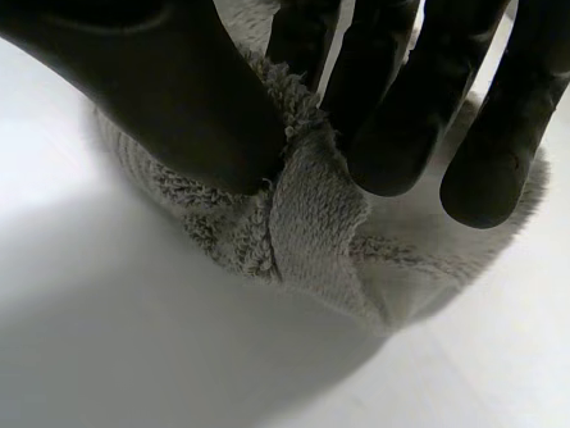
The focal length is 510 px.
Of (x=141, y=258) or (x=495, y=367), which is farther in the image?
(x=495, y=367)

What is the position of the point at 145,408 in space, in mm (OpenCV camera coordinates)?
(-37, 51, 134)

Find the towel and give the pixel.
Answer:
[324, 222]

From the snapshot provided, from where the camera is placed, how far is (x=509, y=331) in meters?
0.222

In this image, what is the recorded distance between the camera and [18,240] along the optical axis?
5.72 inches

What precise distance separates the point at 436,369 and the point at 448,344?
0.016 meters

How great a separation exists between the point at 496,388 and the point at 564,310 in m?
0.088

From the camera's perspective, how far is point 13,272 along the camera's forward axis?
0.140m

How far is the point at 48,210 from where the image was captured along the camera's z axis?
0.507ft

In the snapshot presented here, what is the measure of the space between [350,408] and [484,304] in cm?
9.9

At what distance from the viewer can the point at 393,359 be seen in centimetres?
17.9

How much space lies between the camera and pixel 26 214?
0.151m

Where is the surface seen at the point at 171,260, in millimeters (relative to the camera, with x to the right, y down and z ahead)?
(-36, 15, 162)

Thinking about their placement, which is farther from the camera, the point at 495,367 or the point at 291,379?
the point at 495,367

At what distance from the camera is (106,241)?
0.515 ft

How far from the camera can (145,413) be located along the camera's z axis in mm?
133

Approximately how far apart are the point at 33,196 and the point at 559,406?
22.0cm

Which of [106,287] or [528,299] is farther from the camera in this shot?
[528,299]
